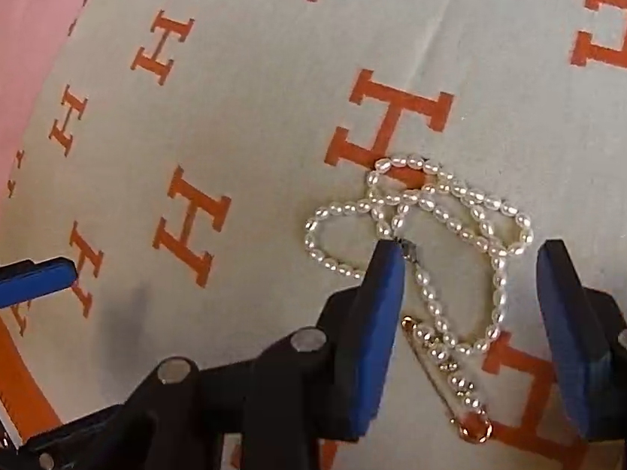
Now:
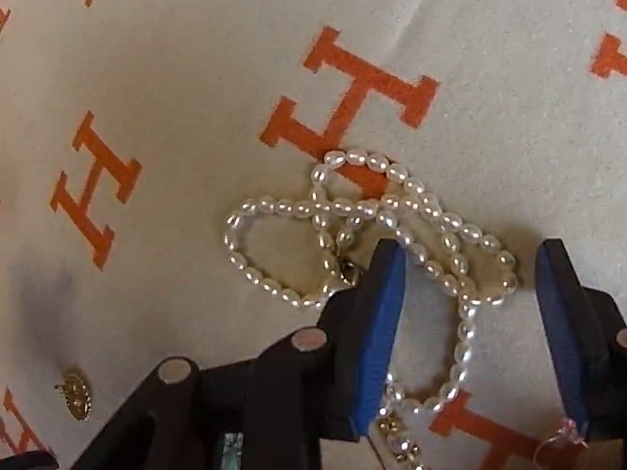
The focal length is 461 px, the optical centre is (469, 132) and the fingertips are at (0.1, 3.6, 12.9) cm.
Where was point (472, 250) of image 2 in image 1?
[496, 215]
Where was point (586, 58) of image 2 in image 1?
[566, 53]
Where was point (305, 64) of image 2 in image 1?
[351, 99]
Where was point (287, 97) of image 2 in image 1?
[341, 127]
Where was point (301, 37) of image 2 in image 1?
[344, 80]
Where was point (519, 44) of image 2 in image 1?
[511, 53]
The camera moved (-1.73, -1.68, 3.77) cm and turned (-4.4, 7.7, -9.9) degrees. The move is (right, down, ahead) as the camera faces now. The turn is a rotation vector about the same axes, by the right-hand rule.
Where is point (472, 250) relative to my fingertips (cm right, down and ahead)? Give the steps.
In image 1: (496, 215)
Lens distortion: small
Without the rotation = (496, 215) rotated by (4.4, -7.7, 9.9) degrees = (423, 177)
Shift in y = 177 - 250 = -73 px
Pixels from centre = 177 - 132 = 45 px
Depth = (focal length * move down - pixels from centre * move ahead) / shift = (461 * (-1.68) - 45 * 3.77) / (-73) = (-774.48 - 169.65) / (-73) = -944.13 / (-73) = 12.9 cm
Right of the camera = (x - centre x) * depth / focal length = (472 - 469) * 12.9 / 461 = 0.1 cm
Down from the camera = (y - centre y) * depth / focal length = (250 - 132) * 12.9 / 461 = 3.3 cm
From the fingertips = (right, down, depth) - fingertips = (0.1, 3.3, 12.9) - (0.1, 3.6, 12.9) = (0.0, -0.3, 0.0) cm
Between the fingers? yes
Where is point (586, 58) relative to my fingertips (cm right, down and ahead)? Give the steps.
In image 1: (566, 53)
Lens distortion: small
Without the rotation = (566, 53) rotated by (4.4, -7.7, 9.9) degrees = (519, 31)
Shift in x = 519 - 586 = -67 px
Pixels from centre = 519 - 469 = 50 px
Depth = (focal length * move right - pixels from centre * move ahead) / shift = (461 * (-1.73) - 50 * 3.77) / (-67) = (-797.53 - 188.5) / (-67) = -986.03 / (-67) = 14.7 cm
Right of the camera ~ 3.9 cm
Down from the camera ~ -2.5 cm
From the fingertips = (right, down, depth) - fingertips = (3.9, -2.5, 14.7) - (0.1, 3.6, 12.9) = (3.8, -6.1, 1.8) cm
Between the fingers? no
